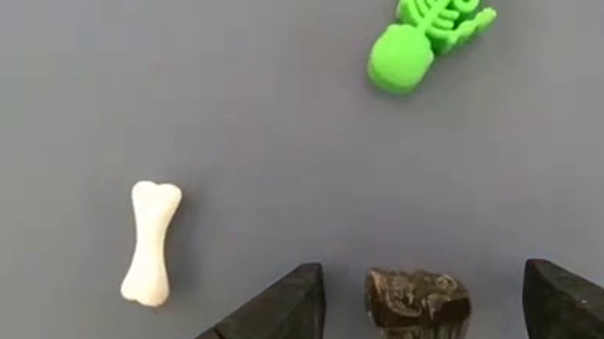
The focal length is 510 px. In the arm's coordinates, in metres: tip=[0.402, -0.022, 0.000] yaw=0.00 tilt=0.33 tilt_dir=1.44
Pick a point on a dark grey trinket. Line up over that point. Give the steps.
Dark grey trinket: pixel (419, 316)
Spot straight below the gripper: (421, 294)
Gap right in the image ~ -0.002 m
Gap up in the image ~ -0.002 m
Image right, in the arm's axes = (cos(yaw), sin(yaw)) = (cos(0.00), sin(0.00)) = (1.000, 0.000)
Image up, in the arm's axes = (-sin(yaw), cos(yaw)) = (0.000, 1.000)
Move = gap right * image right + gap up * image up = -0.002 * (1.000, 0.000) + (-0.002) * (0.000, 1.000) = (-0.002, -0.002) m
Target = tip + move = (0.402, -0.022) + (-0.002, -0.002) = (0.400, -0.024) m
Length of the move = sqrt((-0.002)**2 + (-0.002)**2) = 0.003 m
Lined up to begin with (within 0.02 m)? 0.003 < 0.02, so yes
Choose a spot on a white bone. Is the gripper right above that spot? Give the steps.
White bone: pixel (149, 244)
Spot straight below the gripper: (421, 294)
Gap right in the image ~ -0.056 m
Gap up in the image ~ 0.011 m
Image right, in the arm's axes = (cos(yaw), sin(yaw)) = (cos(0.00), sin(0.00)) = (1.000, 0.000)
Image up, in the arm's axes = (-sin(yaw), cos(yaw)) = (0.000, 1.000)
Move = gap right * image right + gap up * image up = -0.056 * (1.000, 0.000) + 0.011 * (0.000, 1.000) = (-0.056, 0.011) m
Target = tip + move = (0.402, -0.022) + (-0.056, 0.011) = (0.346, -0.011) m
Length of the move = sqrt((-0.056)**2 + 0.011**2) = 0.057 m
Lined up (within 0.02 m)? 0.057 >= 0.02, so no
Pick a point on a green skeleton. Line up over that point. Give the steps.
Green skeleton: pixel (440, 11)
Spot straight below the gripper: (421, 294)
Gap right in the image ~ 0.001 m
Gap up in the image ~ 0.055 m
Image right, in the arm's axes = (cos(yaw), sin(yaw)) = (cos(0.00), sin(0.00)) = (1.000, 0.000)
Image up, in the arm's axes = (-sin(yaw), cos(yaw)) = (0.000, 1.000)
Move = gap right * image right + gap up * image up = 0.001 * (1.000, 0.000) + 0.055 * (0.000, 1.000) = (0.001, 0.055) m
Target = tip + move = (0.402, -0.022) + (0.001, 0.055) = (0.403, 0.033) m
Length of the move = sqrt(0.001**2 + 0.055**2) = 0.055 m
Lined up to begin with (within 0.02 m)? 0.055 >= 0.02, so no
